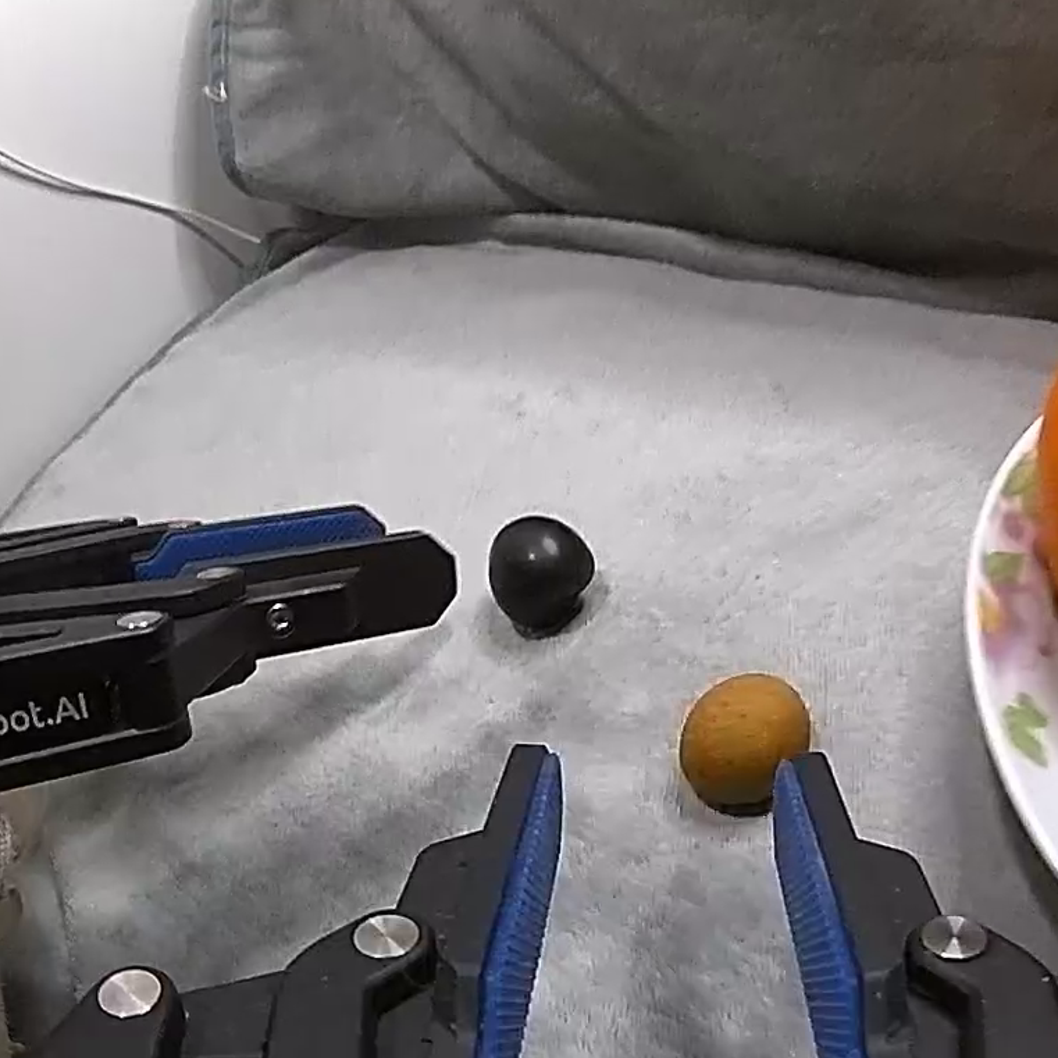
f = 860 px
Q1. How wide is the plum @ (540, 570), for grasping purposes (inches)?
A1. About 1.1 in

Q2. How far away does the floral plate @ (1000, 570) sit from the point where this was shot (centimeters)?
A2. About 16.3 cm

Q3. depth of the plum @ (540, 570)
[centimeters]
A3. About 20.8 cm

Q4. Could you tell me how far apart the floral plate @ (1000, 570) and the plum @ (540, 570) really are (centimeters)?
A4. About 10.8 cm

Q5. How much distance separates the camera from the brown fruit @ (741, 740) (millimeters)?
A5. About 164 mm

